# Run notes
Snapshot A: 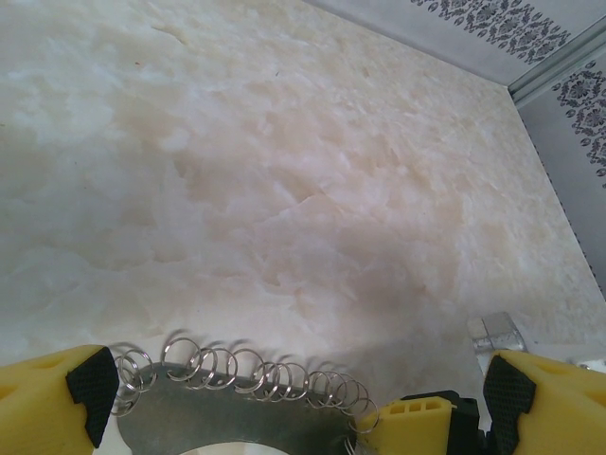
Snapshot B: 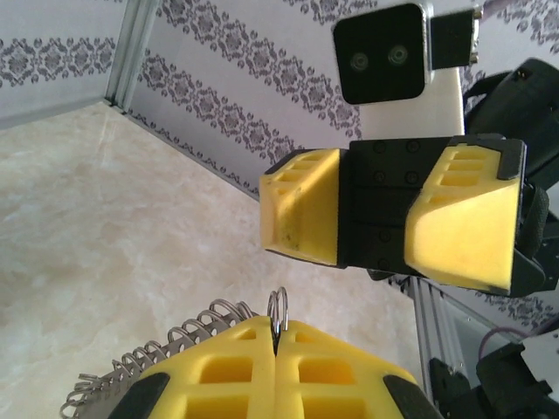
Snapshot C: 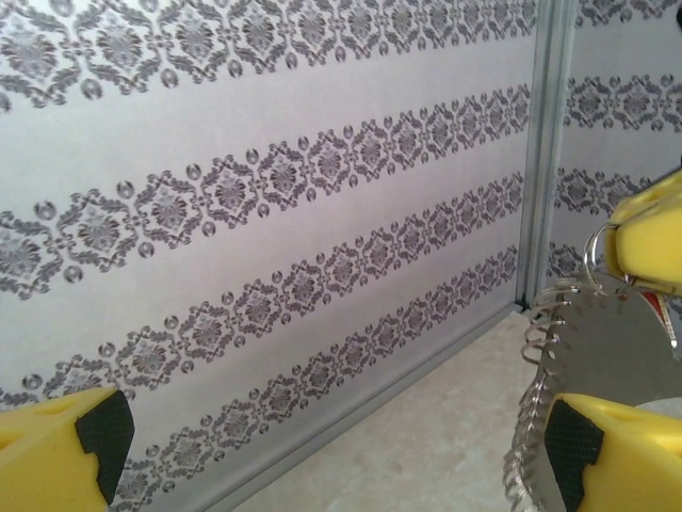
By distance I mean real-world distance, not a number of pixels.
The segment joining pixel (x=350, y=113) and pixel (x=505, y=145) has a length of 309 mm.
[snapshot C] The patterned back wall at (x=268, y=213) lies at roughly 435 mm from the camera.
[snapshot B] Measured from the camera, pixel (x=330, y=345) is 76 mm away.
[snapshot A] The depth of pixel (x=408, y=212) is 374 mm.
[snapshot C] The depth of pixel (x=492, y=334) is 693 mm.
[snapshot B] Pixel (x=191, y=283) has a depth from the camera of 436 mm.
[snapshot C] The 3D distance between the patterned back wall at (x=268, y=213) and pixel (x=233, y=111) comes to 105 mm.
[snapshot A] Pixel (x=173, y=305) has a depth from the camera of 223 mm.
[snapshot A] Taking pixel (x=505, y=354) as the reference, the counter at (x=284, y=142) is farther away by 236 mm.
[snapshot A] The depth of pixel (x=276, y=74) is 353 mm.
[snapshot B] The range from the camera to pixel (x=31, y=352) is 296 mm.
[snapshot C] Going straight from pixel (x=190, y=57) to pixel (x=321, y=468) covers 463 mm.
